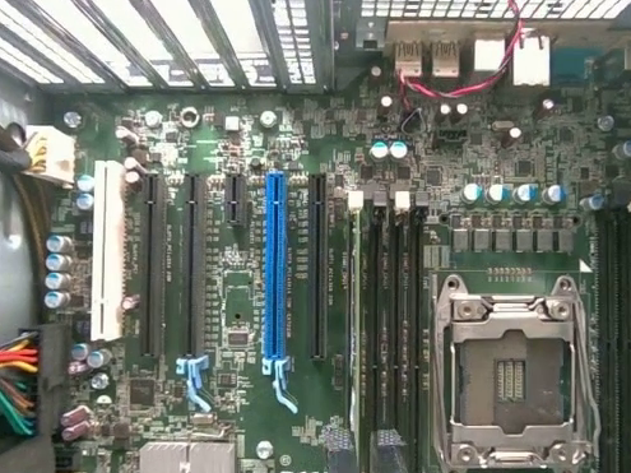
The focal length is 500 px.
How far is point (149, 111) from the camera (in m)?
0.258
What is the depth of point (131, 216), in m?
0.255
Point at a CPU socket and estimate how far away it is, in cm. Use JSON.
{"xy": [510, 374], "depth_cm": 24.9}
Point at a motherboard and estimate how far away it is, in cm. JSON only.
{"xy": [297, 272], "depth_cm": 25.4}
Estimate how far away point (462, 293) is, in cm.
25.2
